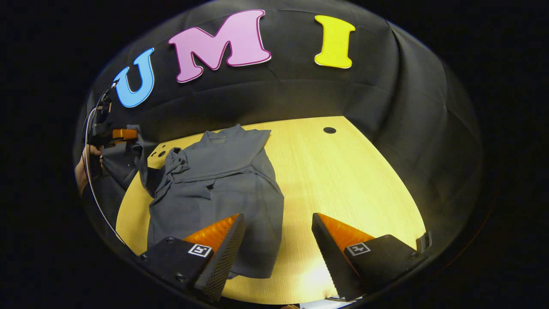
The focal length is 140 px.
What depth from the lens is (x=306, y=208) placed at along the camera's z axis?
0.925 ft

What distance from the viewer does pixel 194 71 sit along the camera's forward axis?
33.0cm

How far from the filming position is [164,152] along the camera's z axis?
0.554 meters

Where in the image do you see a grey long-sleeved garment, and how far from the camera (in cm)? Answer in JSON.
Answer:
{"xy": [223, 180], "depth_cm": 37.4}

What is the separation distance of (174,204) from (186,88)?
469mm

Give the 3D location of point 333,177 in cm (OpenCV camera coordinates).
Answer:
(15.3, 6.0, 34.0)

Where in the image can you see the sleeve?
(143,169)

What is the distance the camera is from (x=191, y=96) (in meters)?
0.426

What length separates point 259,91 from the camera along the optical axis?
0.472 metres

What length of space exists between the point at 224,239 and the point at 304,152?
38.6 cm

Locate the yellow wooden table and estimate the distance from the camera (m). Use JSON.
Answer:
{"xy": [343, 180], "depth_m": 0.328}

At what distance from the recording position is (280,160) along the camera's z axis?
1.375 ft

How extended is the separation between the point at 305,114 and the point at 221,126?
407 mm

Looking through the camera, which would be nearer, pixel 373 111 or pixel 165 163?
pixel 165 163

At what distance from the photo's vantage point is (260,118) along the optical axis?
23.92 inches

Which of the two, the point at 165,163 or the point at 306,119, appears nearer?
the point at 165,163

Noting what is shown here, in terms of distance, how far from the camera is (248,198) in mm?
298

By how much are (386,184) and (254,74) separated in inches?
22.97

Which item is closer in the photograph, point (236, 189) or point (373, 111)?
point (236, 189)

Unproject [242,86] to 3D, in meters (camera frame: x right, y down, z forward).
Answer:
(-0.123, -0.303, 0.439)
